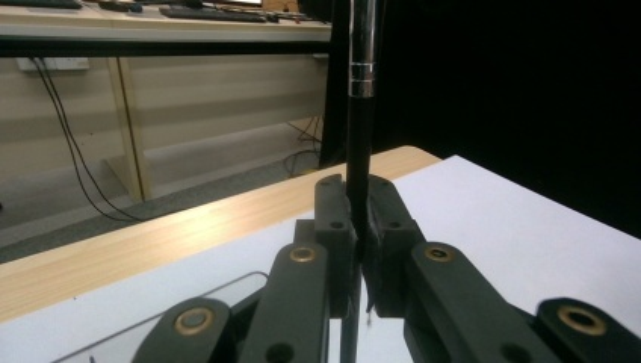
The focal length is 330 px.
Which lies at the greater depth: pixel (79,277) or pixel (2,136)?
Pixel (2,136)
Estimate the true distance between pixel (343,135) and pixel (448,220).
About 1093 mm
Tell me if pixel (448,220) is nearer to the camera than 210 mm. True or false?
False
